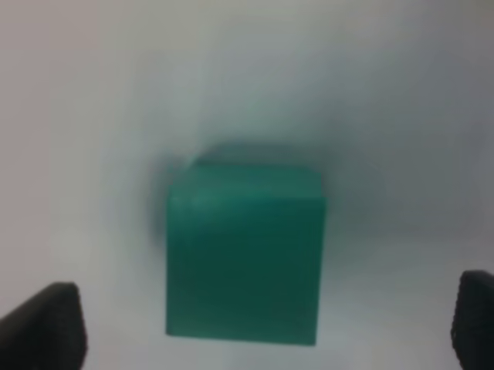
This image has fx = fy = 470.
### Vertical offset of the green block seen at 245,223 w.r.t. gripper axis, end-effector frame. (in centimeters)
In the tool frame, the up-or-down offset from the tool line to the green block seen at 245,223 is 1.8 centimeters up.

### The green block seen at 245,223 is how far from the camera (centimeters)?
The distance from the camera to the green block seen at 245,223 is 12.1 centimeters.

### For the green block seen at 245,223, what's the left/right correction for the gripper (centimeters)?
Lining my fingers up with the green block seen at 245,223 takes a sideways move of 0.3 centimeters to the left.

